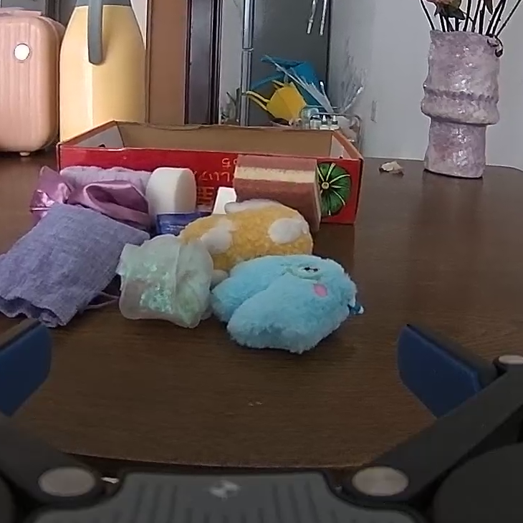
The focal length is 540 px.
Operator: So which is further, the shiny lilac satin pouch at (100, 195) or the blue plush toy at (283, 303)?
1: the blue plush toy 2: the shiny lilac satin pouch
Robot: 2
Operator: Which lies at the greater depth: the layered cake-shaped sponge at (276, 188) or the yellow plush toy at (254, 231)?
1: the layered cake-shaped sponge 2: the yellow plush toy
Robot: 1
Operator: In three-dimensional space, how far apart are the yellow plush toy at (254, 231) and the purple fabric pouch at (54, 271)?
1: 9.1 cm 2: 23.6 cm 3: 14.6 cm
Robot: 3
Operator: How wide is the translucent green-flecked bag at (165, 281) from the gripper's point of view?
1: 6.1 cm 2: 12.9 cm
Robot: 1
